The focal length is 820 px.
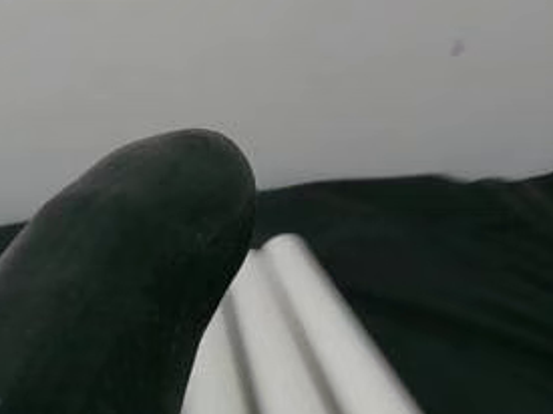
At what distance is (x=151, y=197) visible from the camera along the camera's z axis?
3.29 inches

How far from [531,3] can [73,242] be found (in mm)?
497

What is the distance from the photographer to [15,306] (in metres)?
0.07

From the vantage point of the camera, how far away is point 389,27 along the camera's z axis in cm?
50.2

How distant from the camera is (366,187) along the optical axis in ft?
1.80

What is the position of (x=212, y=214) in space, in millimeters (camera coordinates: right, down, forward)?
(-7, 1, 90)

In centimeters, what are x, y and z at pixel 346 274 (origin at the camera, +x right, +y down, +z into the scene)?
(4.0, 3.7, 46.8)

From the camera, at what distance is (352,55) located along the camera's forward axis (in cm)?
50.5

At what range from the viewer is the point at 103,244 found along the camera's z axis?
75 millimetres

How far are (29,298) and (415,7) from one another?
46.3 cm

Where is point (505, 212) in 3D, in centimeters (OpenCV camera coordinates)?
(15.4, 0.4, 54.4)

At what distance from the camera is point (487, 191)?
568mm

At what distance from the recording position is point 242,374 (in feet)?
1.27

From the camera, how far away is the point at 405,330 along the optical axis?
42.6cm
